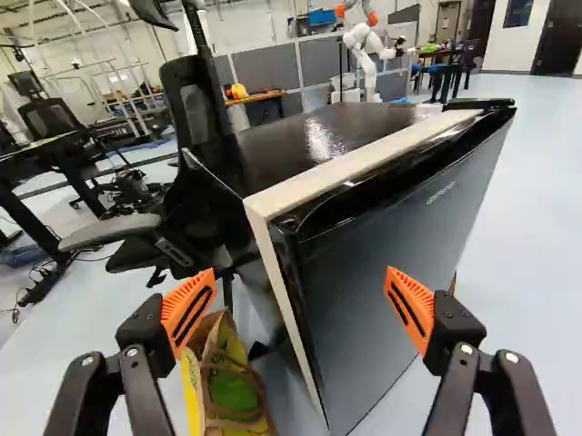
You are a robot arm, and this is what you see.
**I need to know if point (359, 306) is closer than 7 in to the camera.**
Nope.

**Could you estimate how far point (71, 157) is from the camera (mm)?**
Roughly 1528 mm from the viewpoint.

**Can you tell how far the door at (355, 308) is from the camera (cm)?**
Its depth is about 27.9 cm.

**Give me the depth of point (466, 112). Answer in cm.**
Around 34.7 cm.

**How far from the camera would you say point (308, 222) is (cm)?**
Roughly 17.5 cm.

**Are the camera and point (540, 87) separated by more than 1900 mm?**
Yep.

